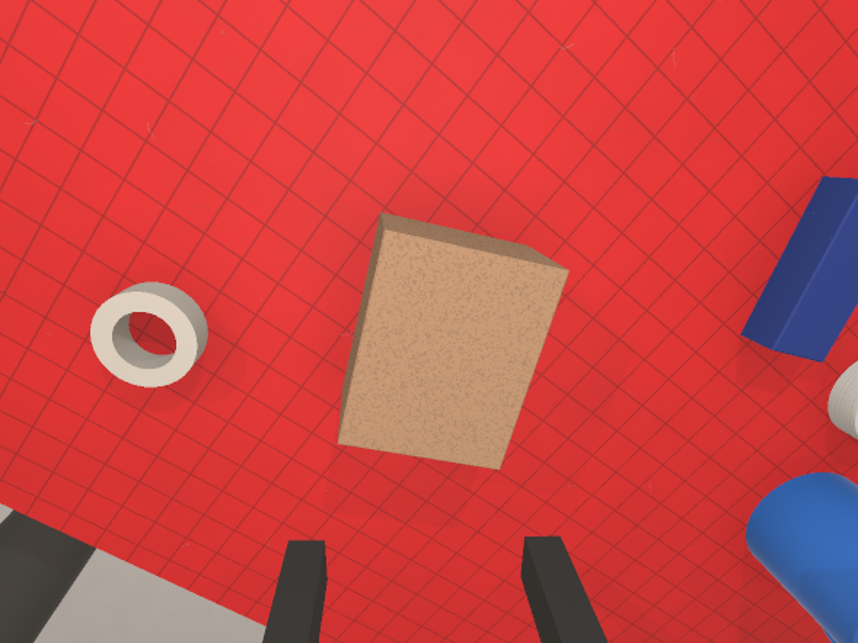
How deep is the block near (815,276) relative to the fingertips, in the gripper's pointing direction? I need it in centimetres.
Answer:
12.9 centimetres
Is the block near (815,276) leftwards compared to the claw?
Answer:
No
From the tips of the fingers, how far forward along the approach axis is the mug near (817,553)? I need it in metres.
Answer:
0.111 metres
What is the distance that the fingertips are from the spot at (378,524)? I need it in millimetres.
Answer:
186 millimetres
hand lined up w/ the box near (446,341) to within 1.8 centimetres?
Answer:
No
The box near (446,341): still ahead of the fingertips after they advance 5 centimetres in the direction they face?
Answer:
Yes
